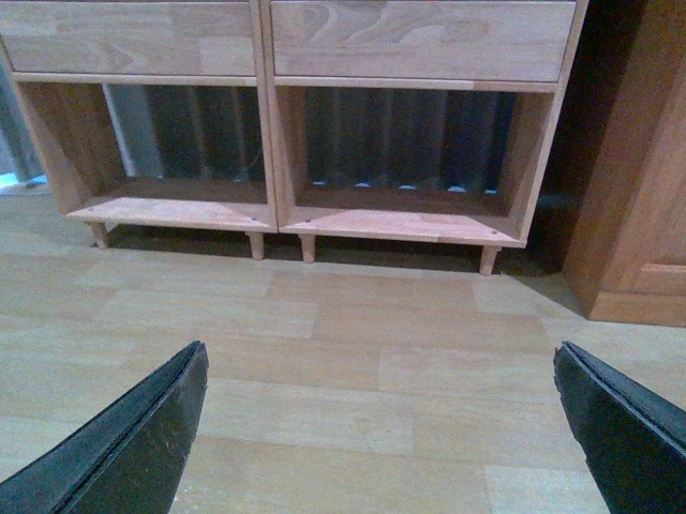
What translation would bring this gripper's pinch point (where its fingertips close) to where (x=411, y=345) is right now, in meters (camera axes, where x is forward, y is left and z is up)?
(0.768, -0.130, -0.147)

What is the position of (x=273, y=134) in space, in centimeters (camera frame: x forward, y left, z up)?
(94.0, 15.3, 28.2)

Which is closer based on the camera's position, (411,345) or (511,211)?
(411,345)

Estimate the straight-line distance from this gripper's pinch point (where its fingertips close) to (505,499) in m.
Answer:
0.645

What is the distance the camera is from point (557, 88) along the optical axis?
0.808 metres

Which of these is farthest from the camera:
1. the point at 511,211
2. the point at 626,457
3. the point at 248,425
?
the point at 511,211

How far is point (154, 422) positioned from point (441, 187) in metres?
1.301

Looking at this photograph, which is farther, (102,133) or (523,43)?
(102,133)

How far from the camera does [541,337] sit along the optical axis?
2.905 feet

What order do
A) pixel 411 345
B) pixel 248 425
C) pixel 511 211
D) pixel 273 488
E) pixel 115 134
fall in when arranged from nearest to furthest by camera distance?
pixel 273 488
pixel 248 425
pixel 411 345
pixel 511 211
pixel 115 134

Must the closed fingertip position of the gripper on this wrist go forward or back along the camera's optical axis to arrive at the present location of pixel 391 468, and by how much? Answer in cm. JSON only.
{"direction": "forward", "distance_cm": 54.8}

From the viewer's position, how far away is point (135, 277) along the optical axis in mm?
1069

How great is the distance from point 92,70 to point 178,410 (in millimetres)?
1065

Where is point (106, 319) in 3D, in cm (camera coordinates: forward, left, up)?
(93.7, 52.3, -12.8)

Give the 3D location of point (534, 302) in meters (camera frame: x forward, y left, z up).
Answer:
(0.979, -0.440, -0.094)

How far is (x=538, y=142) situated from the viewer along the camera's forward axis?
88.9 cm

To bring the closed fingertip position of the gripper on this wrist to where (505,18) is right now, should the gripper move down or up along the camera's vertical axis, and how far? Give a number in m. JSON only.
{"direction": "up", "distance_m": 0.463}

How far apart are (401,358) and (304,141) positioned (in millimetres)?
628

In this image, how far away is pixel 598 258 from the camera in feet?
2.973

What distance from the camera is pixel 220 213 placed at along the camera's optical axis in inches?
44.43

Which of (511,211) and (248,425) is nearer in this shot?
(248,425)

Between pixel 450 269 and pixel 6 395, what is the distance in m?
0.971

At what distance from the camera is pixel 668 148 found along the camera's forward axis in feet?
2.404

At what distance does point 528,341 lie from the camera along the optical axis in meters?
0.876

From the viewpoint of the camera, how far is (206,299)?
0.997 m

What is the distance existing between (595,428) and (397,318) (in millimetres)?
860

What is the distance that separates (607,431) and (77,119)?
1.310 meters
